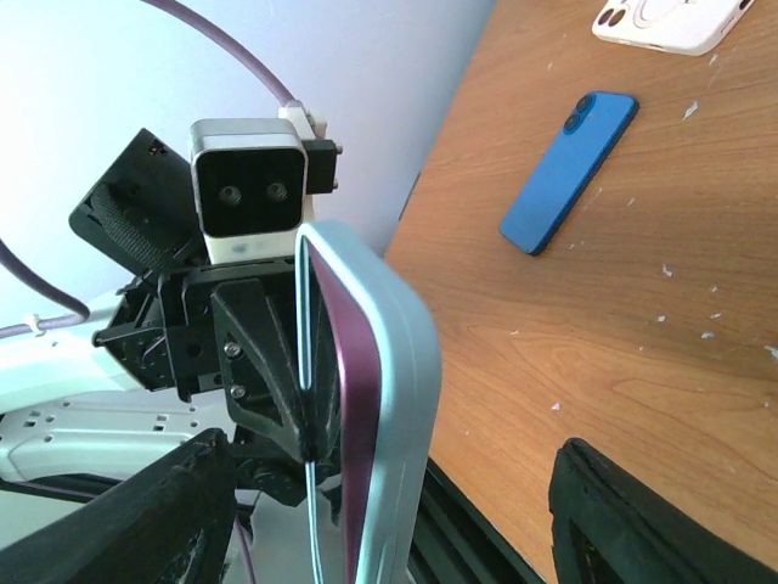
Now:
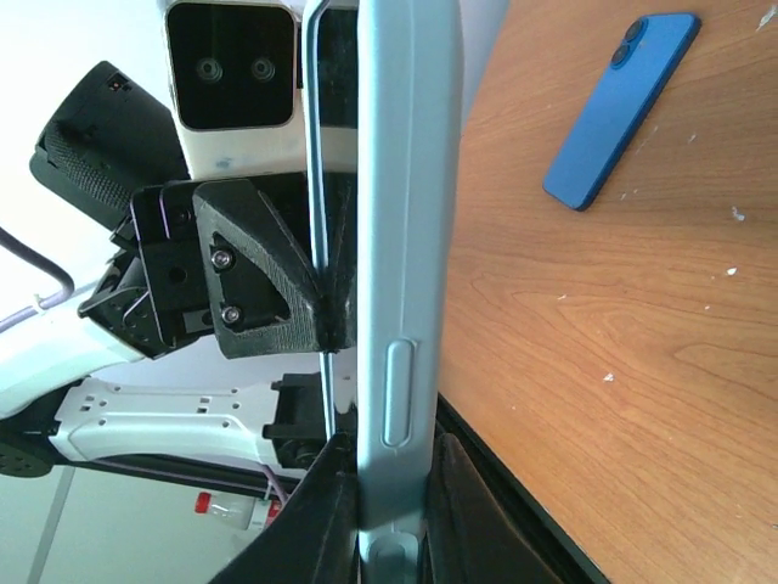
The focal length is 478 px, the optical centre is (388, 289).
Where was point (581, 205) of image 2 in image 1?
[534, 250]
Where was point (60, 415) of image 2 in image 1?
[1, 430]
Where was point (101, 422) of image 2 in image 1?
[47, 439]
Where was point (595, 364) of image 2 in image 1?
[543, 394]
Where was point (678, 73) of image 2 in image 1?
[620, 145]
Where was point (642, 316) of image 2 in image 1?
[586, 353]
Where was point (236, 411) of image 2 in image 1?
[194, 430]
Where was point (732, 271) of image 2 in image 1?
[661, 319]
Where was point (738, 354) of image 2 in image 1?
[665, 389]
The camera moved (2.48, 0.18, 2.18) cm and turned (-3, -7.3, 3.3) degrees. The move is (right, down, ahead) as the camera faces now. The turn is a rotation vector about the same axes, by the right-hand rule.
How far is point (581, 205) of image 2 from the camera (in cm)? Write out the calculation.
Match in image 1: (534, 250)
Lens distortion: small
Corrected for the turn = (534, 250) rotated by (3, 7.3, -3.3) degrees = (601, 211)
Disparity in x = 601 - 581 = 20 px
Pixels from centre = 601 - 388 = 213 px
Depth = (focal length * move right - pixels from centre * move ahead) / disparity = (478 * 2.48 - 213 * 2.18) / 20 = (1185.44 - 464.34) / 20 = 721.1 / 20 = 36.1 cm
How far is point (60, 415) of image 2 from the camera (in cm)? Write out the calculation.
Match in image 1: (1, 430)
Lens distortion: small
Corrected for the turn = (1, 430) rotated by (3, 7.3, -3.3) degrees = (104, 411)
Disparity in x = 104 - 60 = 44 px
Pixels from centre = 104 - 388 = -284 px
Depth = (focal length * move right - pixels from centre * move ahead) / disparity = (478 * 2.48 - (-284) * 2.18) / 44 = (1185.44 - (-619.12)) / 44 = 1804.56 / 44 = 41.0 cm
